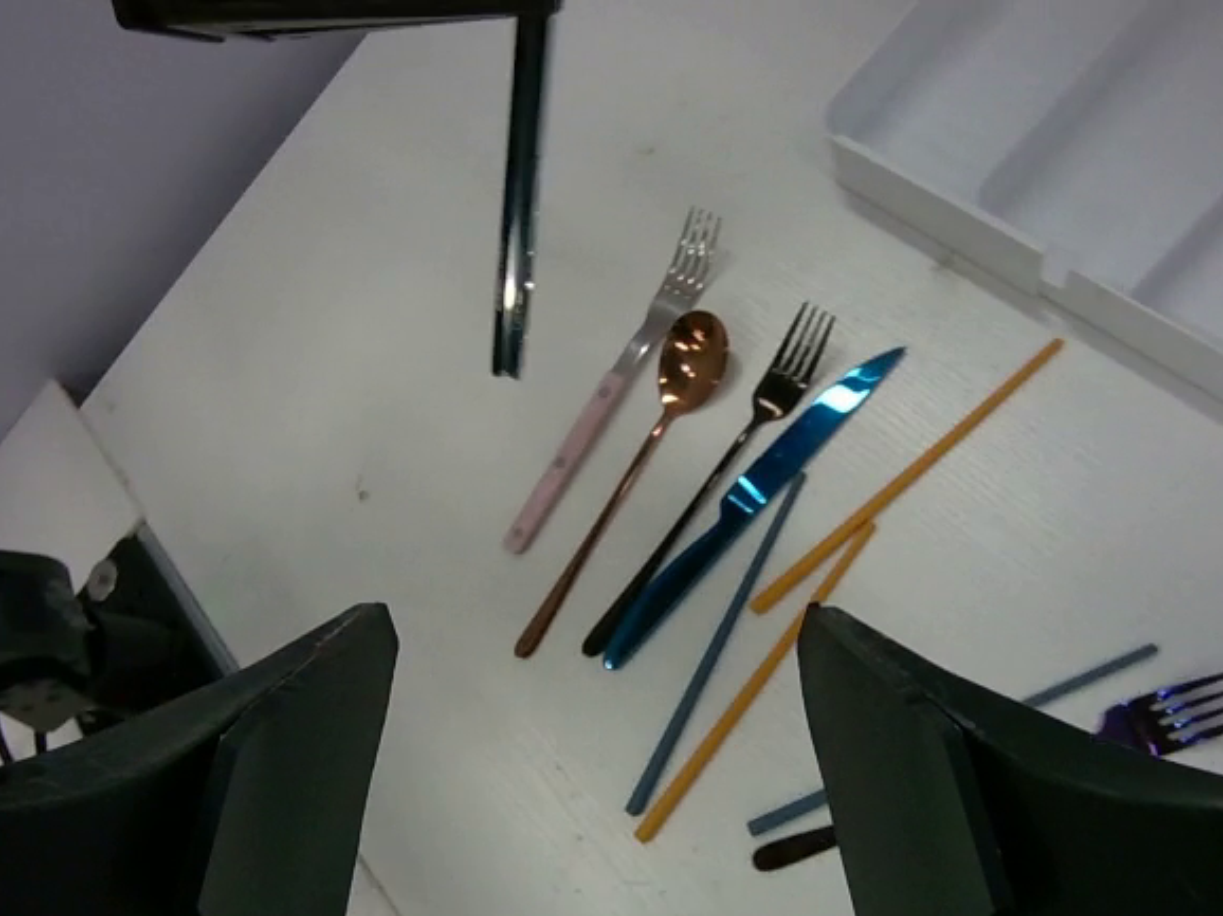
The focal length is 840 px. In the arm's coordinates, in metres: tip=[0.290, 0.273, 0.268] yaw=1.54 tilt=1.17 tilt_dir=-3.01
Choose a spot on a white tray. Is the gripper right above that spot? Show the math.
White tray: at (1080, 147)
Going straight down, the gripper lands at: (819, 699)
Gap right in the picture ≈ 0.144 m
Gap up in the picture ≈ 0.251 m
Picture right, in the arm's axes = (cos(yaw), sin(yaw)) = (cos(1.54), sin(1.54)) = (0.031, 1.000)
Picture up, in the arm's axes = (-sin(yaw), cos(yaw)) = (-1.000, 0.031)
Move = gap right × picture right + gap up × picture up = 0.144 × (0.031, 1.000) + 0.251 × (-1.000, 0.031) = (-0.247, 0.152) m
New position = tip + move = (0.290, 0.273) + (-0.247, 0.152) = (0.043, 0.425) m
Length of the move = √((-0.247)² + 0.152²) = 0.290 m
Lined up (within 0.02 m)? 0.290 ≥ 0.02, so no
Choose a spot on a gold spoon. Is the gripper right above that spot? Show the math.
Gold spoon: at (695, 354)
Going straight down, the gripper lands at: (819, 699)
Gap right in the picture ≈ -0.044 m
Gap up in the picture ≈ 0.173 m
Picture right, in the arm's axes = (cos(yaw), sin(yaw)) = (cos(1.54), sin(1.54)) = (0.031, 1.000)
Picture up, in the arm's axes = (-sin(yaw), cos(yaw)) = (-1.000, 0.031)
Move = gap right × picture right + gap up × picture up = -0.044 × (0.031, 1.000) + 0.173 × (-1.000, 0.031) = (-0.174, -0.039) m
New position = tip + move = (0.290, 0.273) + (-0.174, -0.039) = (0.116, 0.234) m
Length of the move = √((-0.174)² + (-0.039)²) = 0.178 m
Lined up (within 0.02 m)? 0.178 ≥ 0.02, so no
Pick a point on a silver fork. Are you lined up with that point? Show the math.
Silver fork: at (690, 265)
Going straight down, the gripper lands at: (819, 699)
Gap right in the picture ≈ -0.049 m
Gap up in the picture ≈ 0.238 m
Picture right, in the arm's axes = (cos(yaw), sin(yaw)) = (cos(1.54), sin(1.54)) = (0.031, 1.000)
Picture up, in the arm's axes = (-sin(yaw), cos(yaw)) = (-1.000, 0.031)
Move = gap right × picture right + gap up × picture up = -0.049 × (0.031, 1.000) + 0.238 × (-1.000, 0.031) = (-0.240, -0.042) m
New position = tip + move = (0.290, 0.273) + (-0.240, -0.042) = (0.050, 0.231) m
Length of the move = √((-0.240)² + (-0.042)²) = 0.244 m
Lined up (within 0.02 m)? 0.244 ≥ 0.02, so no
